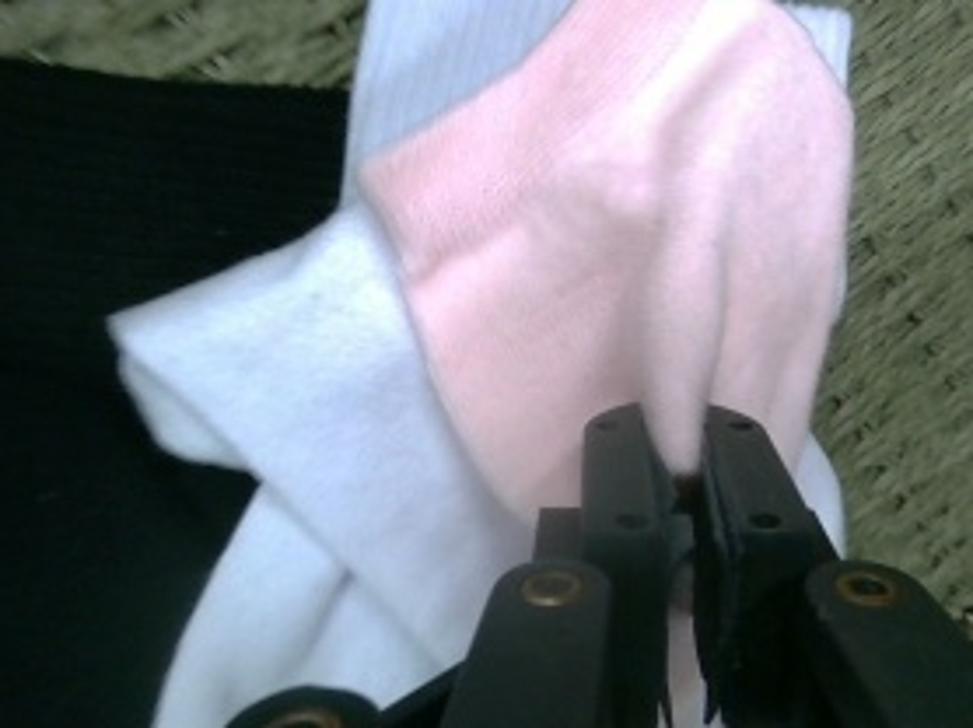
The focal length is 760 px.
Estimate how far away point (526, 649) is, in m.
0.064
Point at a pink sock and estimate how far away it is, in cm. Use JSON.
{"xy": [614, 208], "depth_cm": 12.4}
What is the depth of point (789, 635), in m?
0.080
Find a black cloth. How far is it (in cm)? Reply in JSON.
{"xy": [78, 187], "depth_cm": 13.4}
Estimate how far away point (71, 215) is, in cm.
13.3
